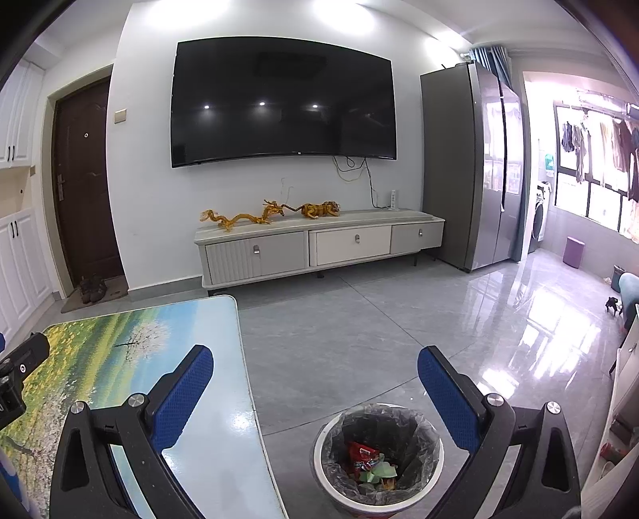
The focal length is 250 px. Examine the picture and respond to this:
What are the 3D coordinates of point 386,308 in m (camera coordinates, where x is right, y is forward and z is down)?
(0.399, 1.330, 0.168)

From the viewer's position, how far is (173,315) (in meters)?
0.43

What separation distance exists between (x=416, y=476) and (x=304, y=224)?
1295 millimetres

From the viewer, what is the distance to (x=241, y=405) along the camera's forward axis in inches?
10.32

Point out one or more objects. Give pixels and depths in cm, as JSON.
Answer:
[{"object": "wall TV", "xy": [284, 100], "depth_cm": 122.2}, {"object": "TV cabinet", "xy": [320, 248], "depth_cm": 148.4}, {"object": "white waste bin", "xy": [378, 459], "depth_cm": 40.0}, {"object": "grey fridge", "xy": [475, 168], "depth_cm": 140.4}]

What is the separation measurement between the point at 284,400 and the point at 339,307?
2.219ft

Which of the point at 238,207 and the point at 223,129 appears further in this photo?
the point at 238,207

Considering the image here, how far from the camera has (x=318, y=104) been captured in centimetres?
130.7

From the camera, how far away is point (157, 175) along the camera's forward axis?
1.18 meters

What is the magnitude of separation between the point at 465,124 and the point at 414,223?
3.080 ft

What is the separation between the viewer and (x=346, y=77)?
4.179 ft

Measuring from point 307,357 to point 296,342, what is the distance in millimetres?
106

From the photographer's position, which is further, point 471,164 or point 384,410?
point 471,164

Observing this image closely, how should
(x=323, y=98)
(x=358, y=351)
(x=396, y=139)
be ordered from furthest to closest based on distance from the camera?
(x=396, y=139), (x=323, y=98), (x=358, y=351)

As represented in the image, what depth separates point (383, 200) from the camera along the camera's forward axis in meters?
1.85

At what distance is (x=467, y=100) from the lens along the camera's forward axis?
1216 millimetres

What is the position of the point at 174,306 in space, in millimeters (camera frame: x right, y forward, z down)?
(-304, 467, 60)

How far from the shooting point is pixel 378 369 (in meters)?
0.91
